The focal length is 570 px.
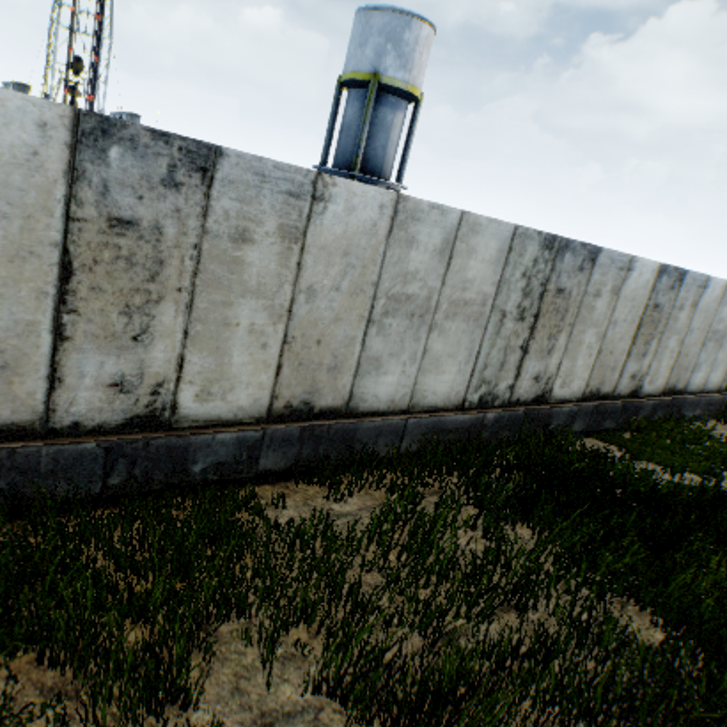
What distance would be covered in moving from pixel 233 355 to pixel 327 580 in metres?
2.52

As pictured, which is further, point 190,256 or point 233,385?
point 233,385

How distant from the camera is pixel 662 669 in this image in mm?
4970

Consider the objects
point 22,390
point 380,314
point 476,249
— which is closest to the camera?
point 22,390

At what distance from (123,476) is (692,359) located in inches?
542

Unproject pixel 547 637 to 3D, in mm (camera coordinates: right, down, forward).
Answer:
(1618, 2445, 5303)

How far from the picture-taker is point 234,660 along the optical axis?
4.41 m

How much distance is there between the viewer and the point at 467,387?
9.09m

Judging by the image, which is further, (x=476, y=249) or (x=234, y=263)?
(x=476, y=249)

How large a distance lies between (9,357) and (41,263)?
87cm

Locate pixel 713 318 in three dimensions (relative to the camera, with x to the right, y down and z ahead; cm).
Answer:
(842, -112, 1450)

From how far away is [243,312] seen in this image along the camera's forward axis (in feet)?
19.8

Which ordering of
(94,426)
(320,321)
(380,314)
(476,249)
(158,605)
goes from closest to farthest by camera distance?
(158,605) → (94,426) → (320,321) → (380,314) → (476,249)

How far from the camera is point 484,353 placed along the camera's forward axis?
9.07m

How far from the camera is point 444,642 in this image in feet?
16.1

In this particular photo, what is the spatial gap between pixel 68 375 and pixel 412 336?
14.5ft

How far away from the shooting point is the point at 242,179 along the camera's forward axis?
548 cm

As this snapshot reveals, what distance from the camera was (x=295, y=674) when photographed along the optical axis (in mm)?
4444

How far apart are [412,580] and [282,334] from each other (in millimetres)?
2936

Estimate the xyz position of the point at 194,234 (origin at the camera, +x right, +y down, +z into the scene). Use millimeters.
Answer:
(-1655, -1252, 5357)

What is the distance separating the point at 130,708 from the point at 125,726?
10cm

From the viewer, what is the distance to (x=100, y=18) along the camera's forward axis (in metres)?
58.3

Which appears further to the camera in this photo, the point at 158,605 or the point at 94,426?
the point at 94,426
